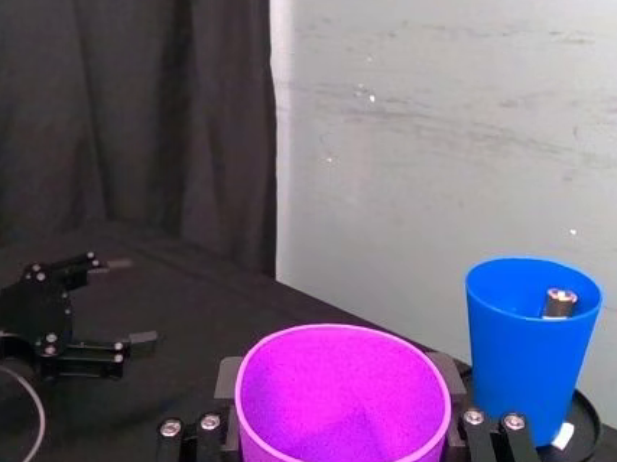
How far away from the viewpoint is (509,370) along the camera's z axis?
0.274 m

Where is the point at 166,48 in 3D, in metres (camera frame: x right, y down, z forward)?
(-0.219, -0.283, 0.858)

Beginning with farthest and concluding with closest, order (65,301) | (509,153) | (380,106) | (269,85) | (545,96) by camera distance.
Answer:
(269,85) → (380,106) → (509,153) → (545,96) → (65,301)

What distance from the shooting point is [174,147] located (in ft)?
3.032

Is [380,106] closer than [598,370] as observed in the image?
No

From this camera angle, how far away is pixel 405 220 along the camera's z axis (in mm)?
903

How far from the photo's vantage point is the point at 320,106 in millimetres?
956

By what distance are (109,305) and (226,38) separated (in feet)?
1.594

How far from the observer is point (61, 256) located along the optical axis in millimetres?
771

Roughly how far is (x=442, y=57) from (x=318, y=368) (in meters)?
0.700

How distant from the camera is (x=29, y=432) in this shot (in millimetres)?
442

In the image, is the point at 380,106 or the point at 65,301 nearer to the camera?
the point at 65,301

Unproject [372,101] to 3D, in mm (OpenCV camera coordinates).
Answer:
(99, -203, 882)

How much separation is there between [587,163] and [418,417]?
0.633 meters

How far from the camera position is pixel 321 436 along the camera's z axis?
17.0 cm

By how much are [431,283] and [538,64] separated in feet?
1.202

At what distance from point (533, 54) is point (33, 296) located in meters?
0.620

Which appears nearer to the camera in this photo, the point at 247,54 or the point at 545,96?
the point at 545,96

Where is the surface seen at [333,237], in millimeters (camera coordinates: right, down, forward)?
(43, 10, 1020)

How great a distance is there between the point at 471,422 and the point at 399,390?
2.3cm

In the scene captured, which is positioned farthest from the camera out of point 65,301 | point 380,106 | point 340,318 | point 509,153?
point 380,106

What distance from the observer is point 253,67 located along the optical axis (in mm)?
936

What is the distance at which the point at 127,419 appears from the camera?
460 millimetres
